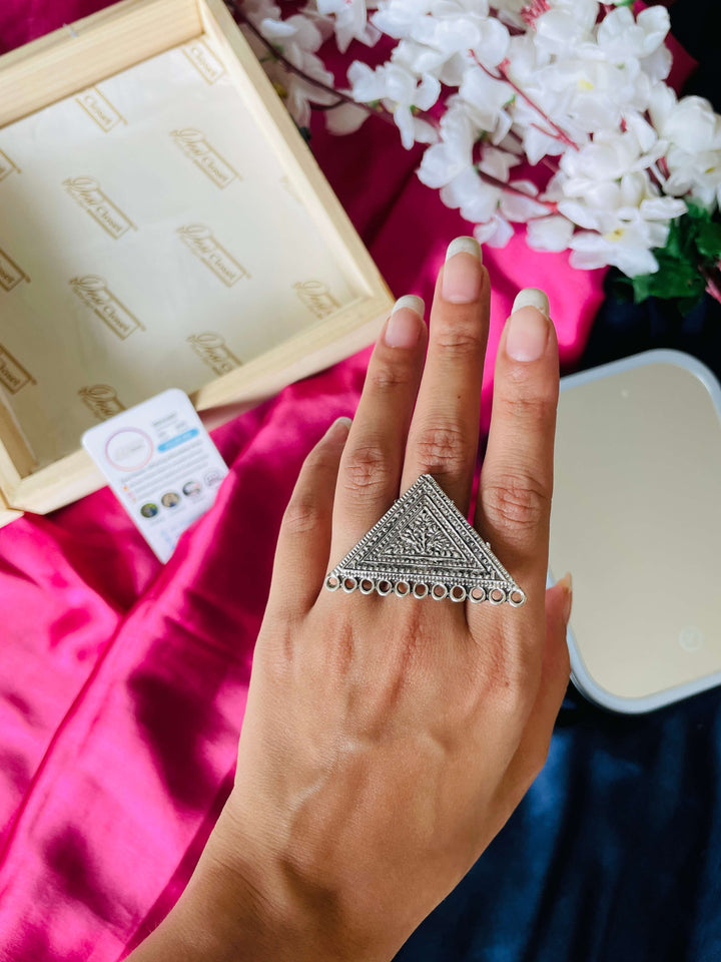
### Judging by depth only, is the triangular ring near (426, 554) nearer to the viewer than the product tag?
Yes.

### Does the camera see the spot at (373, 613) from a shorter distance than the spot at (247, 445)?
Yes.

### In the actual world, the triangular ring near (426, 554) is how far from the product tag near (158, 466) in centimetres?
10.9 centimetres.

